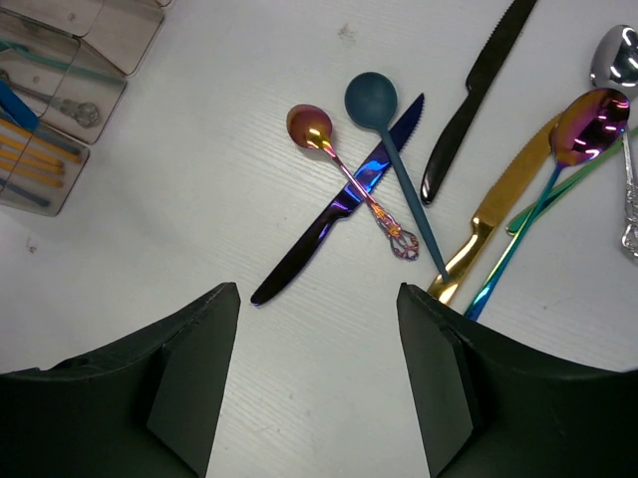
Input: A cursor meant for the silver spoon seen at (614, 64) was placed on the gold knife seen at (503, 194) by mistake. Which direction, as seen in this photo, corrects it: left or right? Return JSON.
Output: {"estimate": "right"}
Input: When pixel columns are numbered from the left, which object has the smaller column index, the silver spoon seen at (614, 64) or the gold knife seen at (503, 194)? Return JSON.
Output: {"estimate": "the gold knife"}
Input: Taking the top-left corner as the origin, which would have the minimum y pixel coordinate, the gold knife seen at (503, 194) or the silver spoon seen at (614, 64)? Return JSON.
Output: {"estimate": "the silver spoon"}
